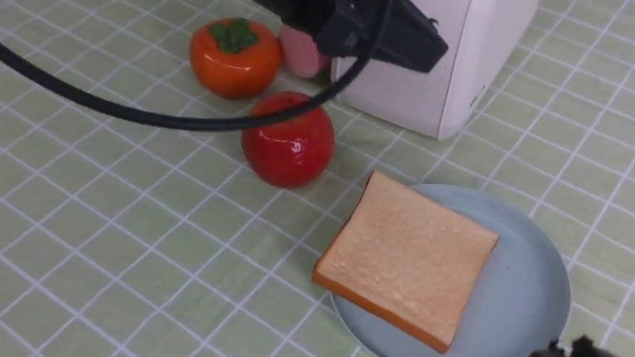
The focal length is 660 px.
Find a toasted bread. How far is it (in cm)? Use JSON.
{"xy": [406, 255], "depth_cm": 49.9}
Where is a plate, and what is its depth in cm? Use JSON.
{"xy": [513, 320], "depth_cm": 51.2}
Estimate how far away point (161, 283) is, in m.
0.543
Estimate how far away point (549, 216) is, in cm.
57.7
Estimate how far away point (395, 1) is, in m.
0.381
